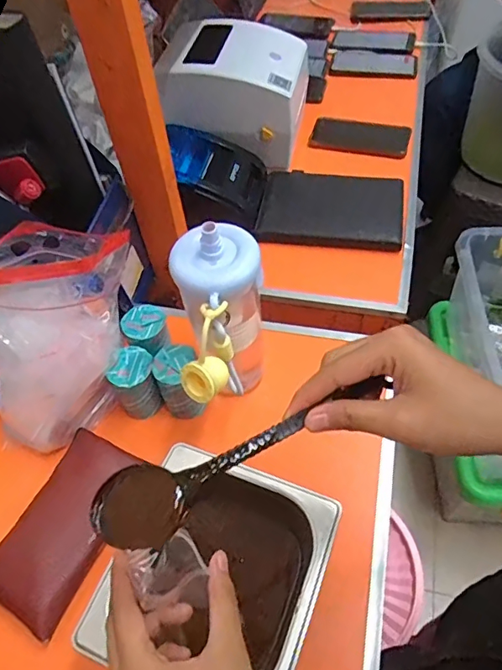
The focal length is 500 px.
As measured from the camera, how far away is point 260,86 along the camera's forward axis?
709 mm

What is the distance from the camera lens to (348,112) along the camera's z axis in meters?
0.921

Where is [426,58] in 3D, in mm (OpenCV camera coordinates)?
(365, -577, 1043)

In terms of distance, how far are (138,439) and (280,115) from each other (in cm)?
50.2

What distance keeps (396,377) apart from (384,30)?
105.7 cm

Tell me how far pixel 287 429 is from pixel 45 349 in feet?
1.041

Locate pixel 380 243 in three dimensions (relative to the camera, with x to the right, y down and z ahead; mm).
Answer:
(181, -129, 699)

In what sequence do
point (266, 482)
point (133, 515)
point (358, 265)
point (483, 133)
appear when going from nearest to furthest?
1. point (133, 515)
2. point (266, 482)
3. point (358, 265)
4. point (483, 133)

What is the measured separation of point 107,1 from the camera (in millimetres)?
427

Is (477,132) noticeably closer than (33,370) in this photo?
No

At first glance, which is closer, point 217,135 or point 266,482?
point 266,482

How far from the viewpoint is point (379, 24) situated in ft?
3.560

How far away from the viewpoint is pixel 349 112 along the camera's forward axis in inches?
36.22

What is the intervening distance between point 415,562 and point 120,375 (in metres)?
0.567

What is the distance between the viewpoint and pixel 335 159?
33.51 inches

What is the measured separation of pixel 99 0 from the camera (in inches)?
16.86

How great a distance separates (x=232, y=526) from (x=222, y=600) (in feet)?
1.175

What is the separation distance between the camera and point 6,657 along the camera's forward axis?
46.7 centimetres

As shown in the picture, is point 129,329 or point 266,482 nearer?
point 266,482

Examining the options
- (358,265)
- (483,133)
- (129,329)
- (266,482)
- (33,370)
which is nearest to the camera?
(266,482)

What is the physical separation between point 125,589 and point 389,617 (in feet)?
1.979

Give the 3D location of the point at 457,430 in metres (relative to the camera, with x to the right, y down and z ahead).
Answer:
(0.108, 0.050, 0.262)

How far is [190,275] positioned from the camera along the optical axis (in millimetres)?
434
